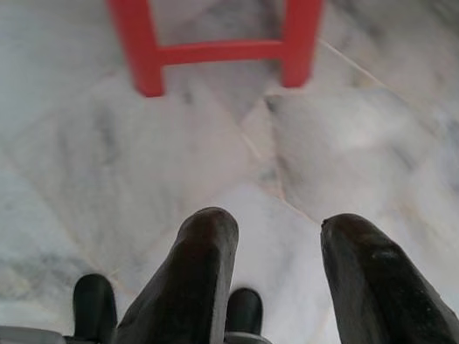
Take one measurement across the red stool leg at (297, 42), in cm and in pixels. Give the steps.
Physical size ≈ 5.2 cm
Opposite edges: (283, 41), (313, 44)
Apparent size = √((313 − 283)² + (44 − 41)²) = 30 px
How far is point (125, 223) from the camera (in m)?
0.647
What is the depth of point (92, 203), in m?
0.648
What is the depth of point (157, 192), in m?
0.657
